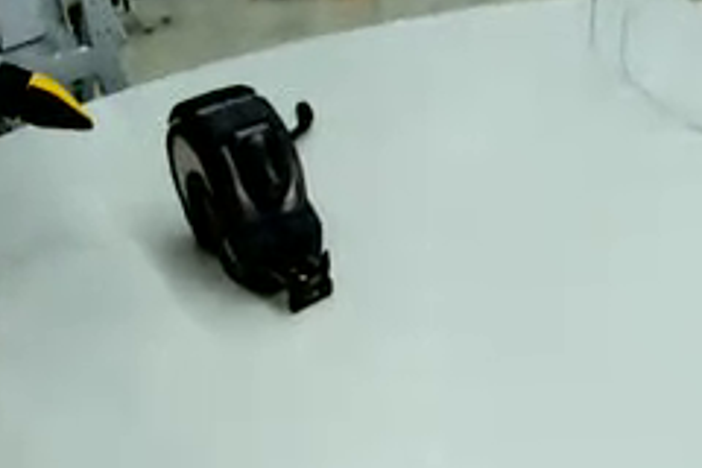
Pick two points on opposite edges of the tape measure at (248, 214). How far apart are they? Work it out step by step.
Physical span ≈ 10.2 cm
Edges: (232, 85), (258, 294)
Span in the image = √((258 - 232)² + (294 - 85)²) = 211 px
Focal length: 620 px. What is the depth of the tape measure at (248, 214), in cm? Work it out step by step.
Distance = focal length × physical span / span in the image = 620 × 10.2 / 211 = 30.0 cm
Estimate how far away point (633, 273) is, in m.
0.269
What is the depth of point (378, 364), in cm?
24.2
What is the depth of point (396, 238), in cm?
32.0
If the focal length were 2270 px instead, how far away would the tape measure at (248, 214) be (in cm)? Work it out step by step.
Distance = focal length × physical span / span in the image = 2270 × 10.2 / 211 = 109.7 cm
